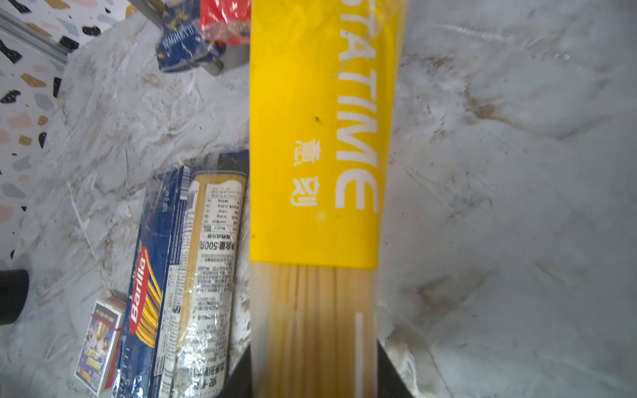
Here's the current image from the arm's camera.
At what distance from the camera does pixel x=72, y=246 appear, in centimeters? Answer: 38.2 centimeters
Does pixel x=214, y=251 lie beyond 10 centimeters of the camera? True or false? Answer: true
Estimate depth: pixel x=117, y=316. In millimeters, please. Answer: 277 millimeters
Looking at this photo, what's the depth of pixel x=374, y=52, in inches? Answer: 3.7 inches
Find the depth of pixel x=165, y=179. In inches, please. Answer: 10.5 inches
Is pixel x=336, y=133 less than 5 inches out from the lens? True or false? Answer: true
